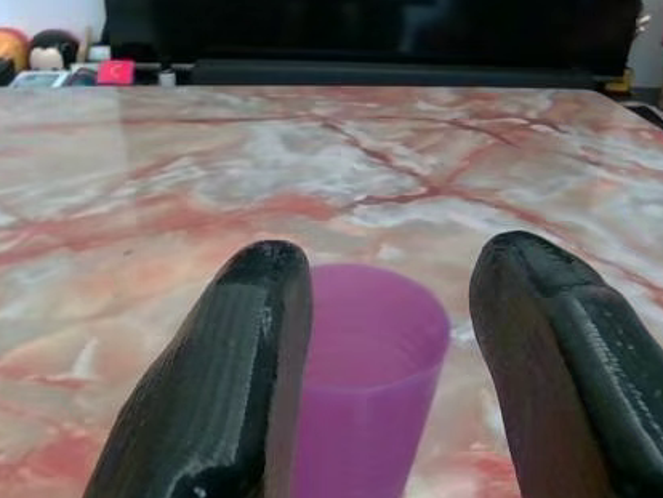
Of pixel (399, 140) and pixel (40, 319), the one nearer the lens is pixel (40, 319).
Pixel (383, 207) is farther from the camera than pixel (68, 397) by 190 mm.
The z-distance from the camera to pixel (180, 218) is 484 mm.
From the viewpoint of this photo, pixel (478, 436) is 296 mm away.
